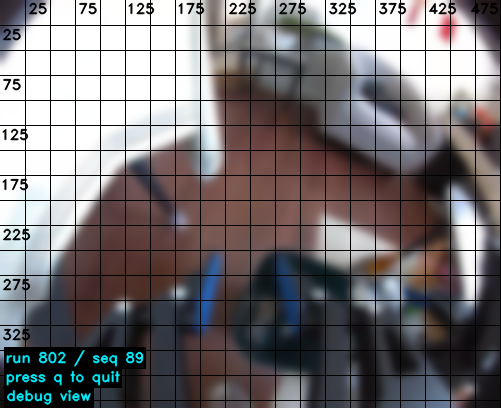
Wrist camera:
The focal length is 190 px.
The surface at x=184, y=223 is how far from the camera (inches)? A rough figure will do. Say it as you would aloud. twenty-five inches
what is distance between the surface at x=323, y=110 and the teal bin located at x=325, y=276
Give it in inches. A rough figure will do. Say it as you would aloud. thirty-seven inches
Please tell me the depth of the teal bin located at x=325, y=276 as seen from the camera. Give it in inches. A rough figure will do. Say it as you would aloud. fifteen inches
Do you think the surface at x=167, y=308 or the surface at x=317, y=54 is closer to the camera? the surface at x=167, y=308
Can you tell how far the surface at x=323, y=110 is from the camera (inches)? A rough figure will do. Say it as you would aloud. thirty-seven inches
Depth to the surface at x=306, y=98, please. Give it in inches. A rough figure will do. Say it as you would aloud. fifty-four inches
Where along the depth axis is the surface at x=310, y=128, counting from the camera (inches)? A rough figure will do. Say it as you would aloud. forty-six inches
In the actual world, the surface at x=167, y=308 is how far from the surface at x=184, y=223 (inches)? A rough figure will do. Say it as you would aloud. twenty-three inches
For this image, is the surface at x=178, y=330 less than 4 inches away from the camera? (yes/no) yes
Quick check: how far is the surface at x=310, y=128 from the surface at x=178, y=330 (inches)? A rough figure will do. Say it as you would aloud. fifty-two inches
